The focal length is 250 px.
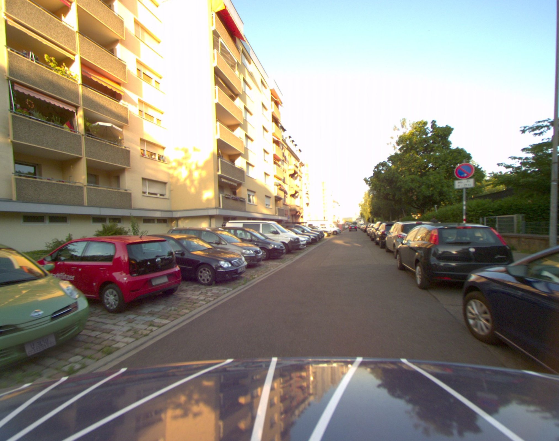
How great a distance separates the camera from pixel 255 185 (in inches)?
1051

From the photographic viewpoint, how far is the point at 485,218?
14.4m

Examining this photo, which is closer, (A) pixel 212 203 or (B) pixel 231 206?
(A) pixel 212 203

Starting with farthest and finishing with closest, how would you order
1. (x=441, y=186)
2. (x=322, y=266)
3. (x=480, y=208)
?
(x=441, y=186) > (x=480, y=208) > (x=322, y=266)

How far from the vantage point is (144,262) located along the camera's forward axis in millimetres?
6204

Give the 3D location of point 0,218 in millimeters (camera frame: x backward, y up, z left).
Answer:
(-10595, 90, 12056)

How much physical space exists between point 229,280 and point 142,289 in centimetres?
274

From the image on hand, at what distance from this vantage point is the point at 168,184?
19.7 metres

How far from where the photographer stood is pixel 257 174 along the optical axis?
2716 centimetres

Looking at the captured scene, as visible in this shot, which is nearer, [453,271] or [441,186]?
[453,271]

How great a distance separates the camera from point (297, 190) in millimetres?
42578

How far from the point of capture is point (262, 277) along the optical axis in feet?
29.4

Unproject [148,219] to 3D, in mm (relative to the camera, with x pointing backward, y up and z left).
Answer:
(-17849, 41, 9406)

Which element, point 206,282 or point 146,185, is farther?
point 146,185

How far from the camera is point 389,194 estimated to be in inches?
1310

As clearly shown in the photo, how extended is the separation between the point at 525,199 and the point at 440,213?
5870 mm

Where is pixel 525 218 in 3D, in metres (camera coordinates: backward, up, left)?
(-13.80, 0.07, -13.23)

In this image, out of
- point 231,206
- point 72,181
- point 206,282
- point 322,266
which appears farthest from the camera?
point 231,206

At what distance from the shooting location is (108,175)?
1667 centimetres

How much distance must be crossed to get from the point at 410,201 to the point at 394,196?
2601 mm

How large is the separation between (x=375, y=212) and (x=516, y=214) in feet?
140

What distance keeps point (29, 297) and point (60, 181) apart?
14233 millimetres

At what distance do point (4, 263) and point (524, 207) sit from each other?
20159 mm
